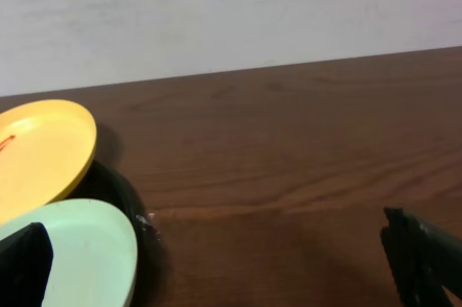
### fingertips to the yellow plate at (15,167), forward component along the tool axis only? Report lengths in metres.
0.258 m

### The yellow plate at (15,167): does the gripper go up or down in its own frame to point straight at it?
down

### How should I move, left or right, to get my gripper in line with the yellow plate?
left

